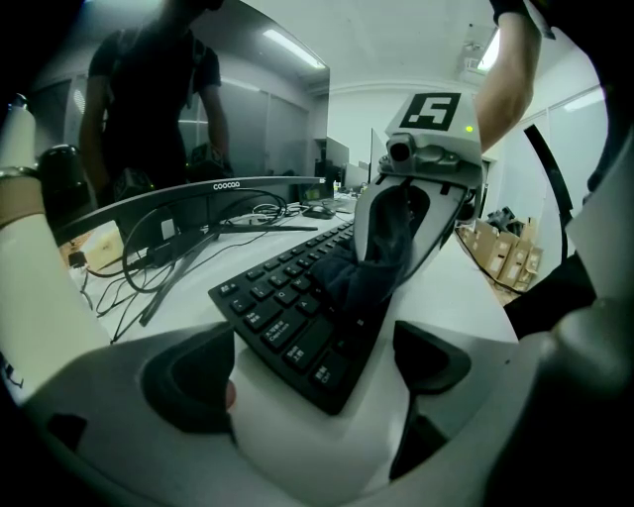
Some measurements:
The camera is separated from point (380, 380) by 7 cm.
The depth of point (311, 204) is 57 cm.
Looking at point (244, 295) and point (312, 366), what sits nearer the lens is point (312, 366).
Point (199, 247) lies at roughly 20 cm from the camera.
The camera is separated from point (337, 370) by 8 cm.
